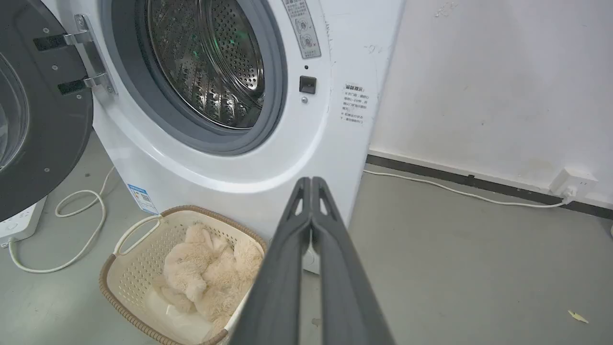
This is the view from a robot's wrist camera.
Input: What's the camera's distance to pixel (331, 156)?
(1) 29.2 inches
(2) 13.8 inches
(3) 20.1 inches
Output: (2)
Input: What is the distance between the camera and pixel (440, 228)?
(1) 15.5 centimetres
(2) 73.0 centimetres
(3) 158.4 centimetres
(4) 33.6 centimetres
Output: (2)
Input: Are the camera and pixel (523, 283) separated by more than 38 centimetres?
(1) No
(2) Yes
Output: (2)
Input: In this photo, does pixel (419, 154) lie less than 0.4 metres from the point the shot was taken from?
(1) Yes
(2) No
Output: (2)
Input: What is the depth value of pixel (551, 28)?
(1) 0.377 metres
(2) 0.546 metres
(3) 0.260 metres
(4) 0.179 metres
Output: (2)
